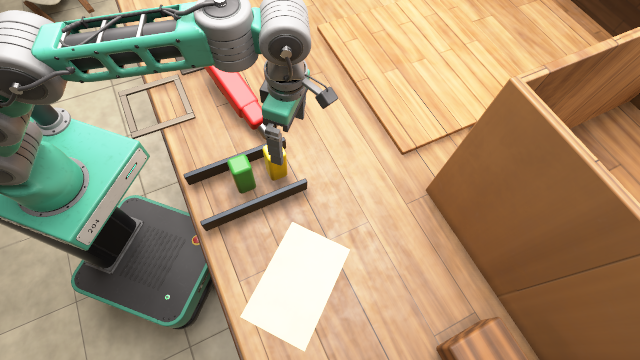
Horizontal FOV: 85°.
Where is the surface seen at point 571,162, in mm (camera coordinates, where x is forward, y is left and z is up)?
(577, -417, 29)

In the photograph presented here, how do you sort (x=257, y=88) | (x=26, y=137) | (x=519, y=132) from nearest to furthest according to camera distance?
(x=519, y=132) → (x=26, y=137) → (x=257, y=88)

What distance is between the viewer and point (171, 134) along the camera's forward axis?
109.6cm

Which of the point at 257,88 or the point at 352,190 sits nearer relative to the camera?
the point at 352,190

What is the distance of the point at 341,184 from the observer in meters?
1.047

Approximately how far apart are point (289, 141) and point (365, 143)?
243 mm

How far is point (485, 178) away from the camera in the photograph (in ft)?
2.573

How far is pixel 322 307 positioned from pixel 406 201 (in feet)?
1.281

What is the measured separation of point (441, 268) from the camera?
37.31 inches

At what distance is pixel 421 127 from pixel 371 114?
169mm

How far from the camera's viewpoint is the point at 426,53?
128.2 centimetres

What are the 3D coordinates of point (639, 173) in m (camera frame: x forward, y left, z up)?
(1.097, -1.008, 0.021)

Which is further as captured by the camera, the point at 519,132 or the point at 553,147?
the point at 519,132

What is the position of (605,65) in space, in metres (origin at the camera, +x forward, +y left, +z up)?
(0.751, -0.616, 0.247)

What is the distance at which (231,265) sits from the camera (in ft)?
3.029

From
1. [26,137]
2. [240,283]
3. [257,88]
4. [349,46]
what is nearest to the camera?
[26,137]

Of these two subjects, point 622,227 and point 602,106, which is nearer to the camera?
point 622,227

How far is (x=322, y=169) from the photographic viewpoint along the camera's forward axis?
1.067 meters

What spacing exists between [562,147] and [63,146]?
1111mm

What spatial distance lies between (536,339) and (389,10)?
121.1 cm

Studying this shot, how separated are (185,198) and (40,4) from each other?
255.8 centimetres

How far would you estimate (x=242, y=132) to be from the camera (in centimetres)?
111.3

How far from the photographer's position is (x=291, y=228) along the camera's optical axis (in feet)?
3.200
